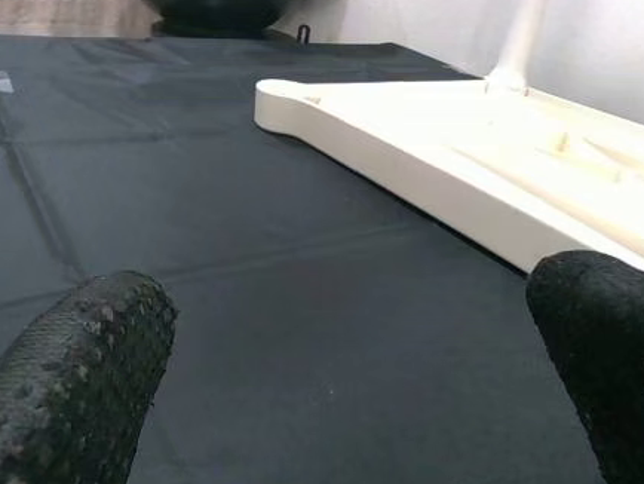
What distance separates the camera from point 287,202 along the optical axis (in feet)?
1.316

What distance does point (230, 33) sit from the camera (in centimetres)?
102.9

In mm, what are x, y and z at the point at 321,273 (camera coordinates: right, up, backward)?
(-1, -17, -328)

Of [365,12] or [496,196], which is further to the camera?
[365,12]

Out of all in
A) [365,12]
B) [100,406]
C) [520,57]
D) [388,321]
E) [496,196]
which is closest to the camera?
[100,406]

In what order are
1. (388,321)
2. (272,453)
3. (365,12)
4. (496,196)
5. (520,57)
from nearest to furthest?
(272,453)
(388,321)
(496,196)
(520,57)
(365,12)

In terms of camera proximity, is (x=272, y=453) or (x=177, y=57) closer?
(x=272, y=453)

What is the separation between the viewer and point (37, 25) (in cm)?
110.9

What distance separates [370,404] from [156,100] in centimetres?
40.2

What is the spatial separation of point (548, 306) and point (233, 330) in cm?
19.5

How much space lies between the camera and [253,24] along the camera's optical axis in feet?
3.389

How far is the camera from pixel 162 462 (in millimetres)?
203

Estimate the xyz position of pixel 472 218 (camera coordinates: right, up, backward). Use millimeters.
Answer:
(96, 15, -387)

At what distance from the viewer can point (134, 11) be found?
119.5 cm

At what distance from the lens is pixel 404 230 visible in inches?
15.32

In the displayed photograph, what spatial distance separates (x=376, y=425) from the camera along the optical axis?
235 mm

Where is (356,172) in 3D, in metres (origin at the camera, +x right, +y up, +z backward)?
(0.026, 0.053, -0.465)

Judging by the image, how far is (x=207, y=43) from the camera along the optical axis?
779mm

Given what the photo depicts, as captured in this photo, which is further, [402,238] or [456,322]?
[402,238]

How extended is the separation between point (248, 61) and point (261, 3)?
0.321m

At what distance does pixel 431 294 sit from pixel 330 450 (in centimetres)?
12.9

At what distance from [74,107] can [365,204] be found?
0.266 meters

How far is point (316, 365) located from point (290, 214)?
14.6 centimetres
